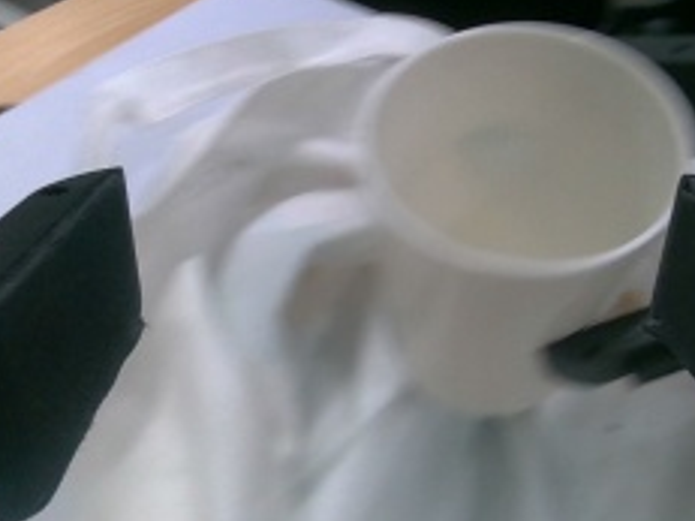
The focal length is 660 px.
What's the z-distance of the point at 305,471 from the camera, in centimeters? About 22.6 cm from the camera.
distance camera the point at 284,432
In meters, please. 0.205 m or so.
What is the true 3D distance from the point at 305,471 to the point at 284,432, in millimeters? Looks like 29 mm.
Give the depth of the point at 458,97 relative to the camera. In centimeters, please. I'd estimate 17.6 cm.
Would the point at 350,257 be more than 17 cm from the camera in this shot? Yep.
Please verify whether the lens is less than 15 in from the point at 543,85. Yep.
